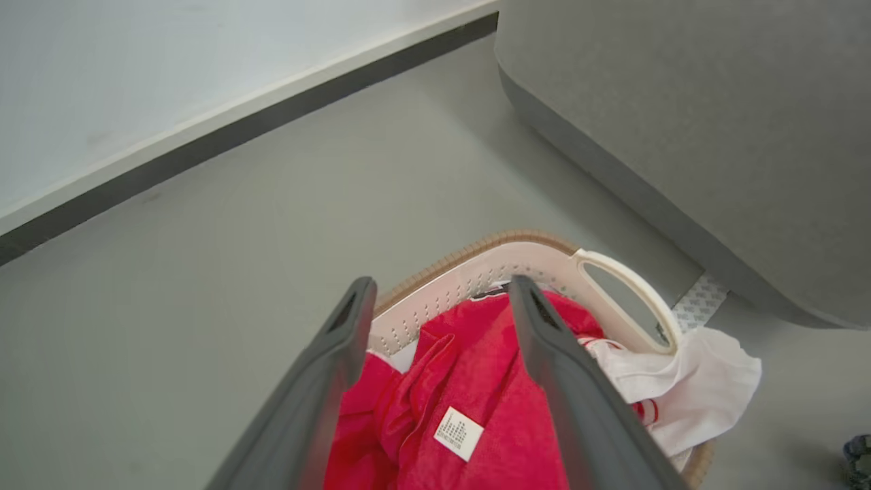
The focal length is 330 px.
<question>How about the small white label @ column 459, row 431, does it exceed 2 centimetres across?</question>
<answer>Yes.</answer>
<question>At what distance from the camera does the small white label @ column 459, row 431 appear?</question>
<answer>0.258 metres.</answer>
